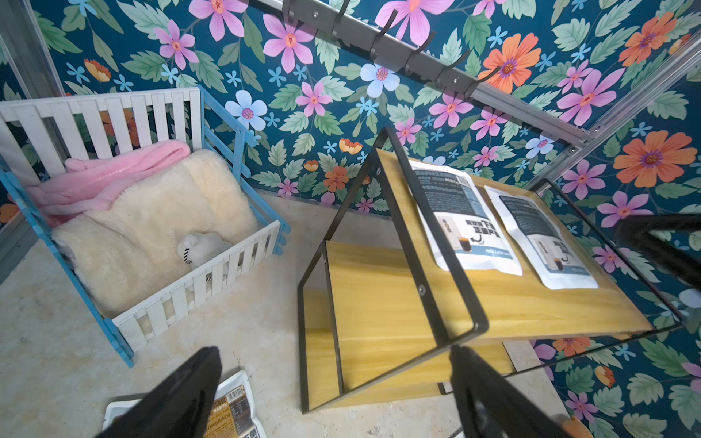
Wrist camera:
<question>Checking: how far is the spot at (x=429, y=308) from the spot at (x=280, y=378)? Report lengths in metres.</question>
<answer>0.346 metres</answer>
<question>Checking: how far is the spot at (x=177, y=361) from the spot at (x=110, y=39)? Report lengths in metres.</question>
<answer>0.523 metres</answer>
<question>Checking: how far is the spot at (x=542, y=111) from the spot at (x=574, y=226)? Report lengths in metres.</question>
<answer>0.316 metres</answer>
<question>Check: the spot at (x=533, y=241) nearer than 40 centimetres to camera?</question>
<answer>Yes</answer>
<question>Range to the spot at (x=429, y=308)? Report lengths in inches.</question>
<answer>6.8 inches</answer>
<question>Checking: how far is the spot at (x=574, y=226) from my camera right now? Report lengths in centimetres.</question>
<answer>67.6 centimetres</answer>
